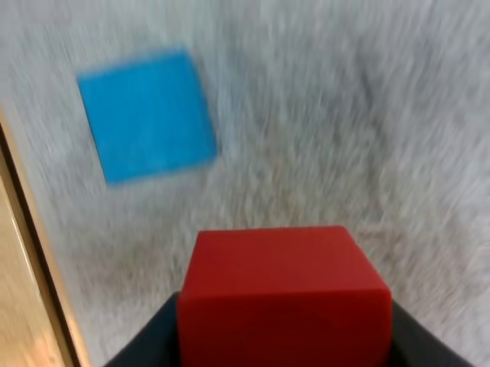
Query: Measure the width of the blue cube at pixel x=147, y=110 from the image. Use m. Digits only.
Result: 0.042
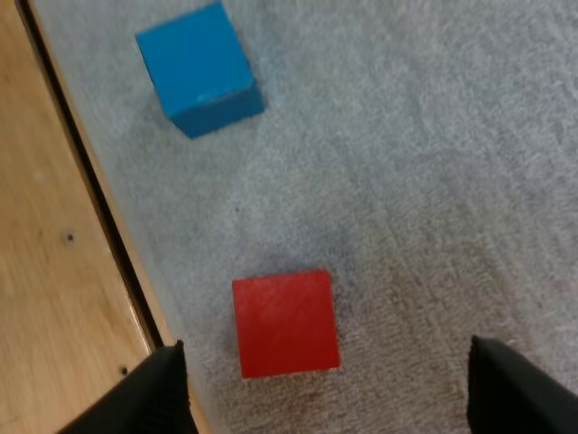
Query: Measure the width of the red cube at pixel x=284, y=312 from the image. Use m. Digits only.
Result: 0.039
